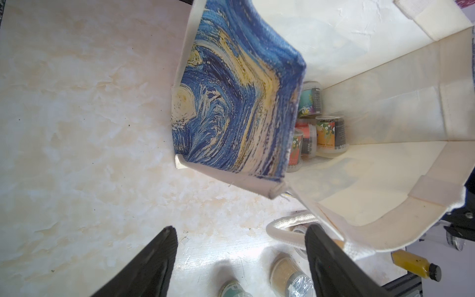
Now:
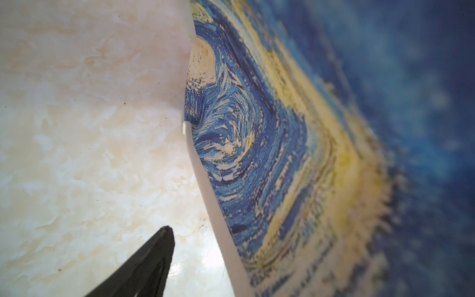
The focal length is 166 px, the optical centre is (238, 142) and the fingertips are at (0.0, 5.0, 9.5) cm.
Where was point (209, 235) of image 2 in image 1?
[189, 245]
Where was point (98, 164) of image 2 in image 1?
[98, 178]
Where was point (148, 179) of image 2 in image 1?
[142, 194]
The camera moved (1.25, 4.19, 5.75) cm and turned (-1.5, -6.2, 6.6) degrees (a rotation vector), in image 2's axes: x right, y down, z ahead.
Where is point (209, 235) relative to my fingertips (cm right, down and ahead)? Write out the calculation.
Same point in image 1: (189, 245)
Lens distortion: small, but non-square pixels can throw off triangulation
Depth by eye ≈ 27.9 cm
Right of the camera ≈ -5.0 cm
Down from the camera ≈ 14.6 cm
From the fingertips = (right, down, depth) - fingertips = (-5.0, 14.6, 27.9) - (0.0, 5.0, 9.5) = (-5.0, 9.6, 18.4) cm
Would the fingertips close on that exact spot? no
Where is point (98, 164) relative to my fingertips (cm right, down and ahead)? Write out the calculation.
Same point in image 1: (98, 178)
Lens distortion: small
Without the rotation = (98, 178) rotated by (1.5, 6.2, -6.6) degrees = (131, 184)
Disparity in x = 131 - 98 = 33 px
Pixels from centre = 131 - 238 = -107 px
Depth = (focal length * move right - pixels from centre * move ahead) / disparity = (166 * 1.25 - (-107) * 5.75) / 33 = (207.5 - (-615.25)) / 33 = 822.75 / 33 = 24.9 cm
Right of the camera ≈ -21.2 cm
Down from the camera ≈ 3.1 cm
From the fingertips = (right, down, depth) - fingertips = (-21.2, 3.1, 24.9) - (0.0, 5.0, 9.5) = (-21.2, -1.9, 15.4) cm
Would the fingertips close on that exact spot? no
